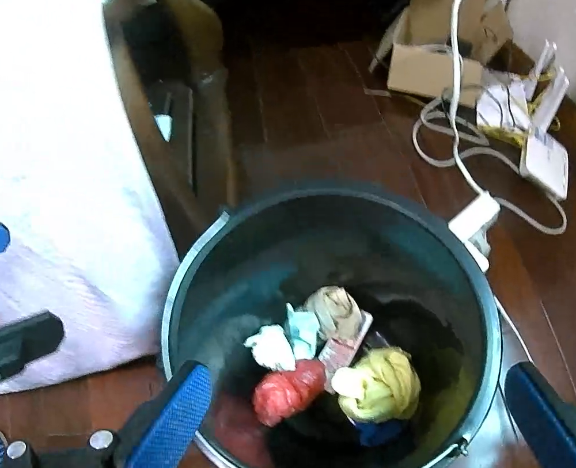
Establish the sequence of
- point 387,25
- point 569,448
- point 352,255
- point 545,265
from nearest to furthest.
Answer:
point 569,448 < point 352,255 < point 545,265 < point 387,25

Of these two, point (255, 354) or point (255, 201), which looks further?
point (255, 354)

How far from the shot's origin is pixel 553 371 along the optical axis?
38.2cm

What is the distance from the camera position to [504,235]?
1.676 feet

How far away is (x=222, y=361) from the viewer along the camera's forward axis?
0.319 m

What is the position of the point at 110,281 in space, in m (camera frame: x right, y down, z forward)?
(-0.161, 0.038, 0.288)

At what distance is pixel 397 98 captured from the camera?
71.5cm

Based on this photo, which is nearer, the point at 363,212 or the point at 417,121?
the point at 363,212

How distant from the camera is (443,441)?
0.592 ft

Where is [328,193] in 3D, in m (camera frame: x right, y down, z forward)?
(0.032, -0.033, 0.288)

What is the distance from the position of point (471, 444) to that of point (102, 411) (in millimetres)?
545

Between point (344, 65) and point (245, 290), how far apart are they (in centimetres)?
68.0

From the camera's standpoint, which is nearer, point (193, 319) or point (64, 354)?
point (193, 319)

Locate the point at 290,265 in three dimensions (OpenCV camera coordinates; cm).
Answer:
(0.3, 3.3, 36.7)

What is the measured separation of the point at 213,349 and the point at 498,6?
37.11 inches

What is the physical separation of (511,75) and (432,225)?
0.732 metres

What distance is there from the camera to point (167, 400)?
0.087m

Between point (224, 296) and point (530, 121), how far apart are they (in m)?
0.686

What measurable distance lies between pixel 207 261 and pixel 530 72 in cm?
87.6

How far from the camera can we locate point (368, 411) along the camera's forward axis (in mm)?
287

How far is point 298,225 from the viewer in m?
0.321

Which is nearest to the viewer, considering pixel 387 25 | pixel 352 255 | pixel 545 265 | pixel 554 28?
pixel 352 255

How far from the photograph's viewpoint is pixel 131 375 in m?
0.473
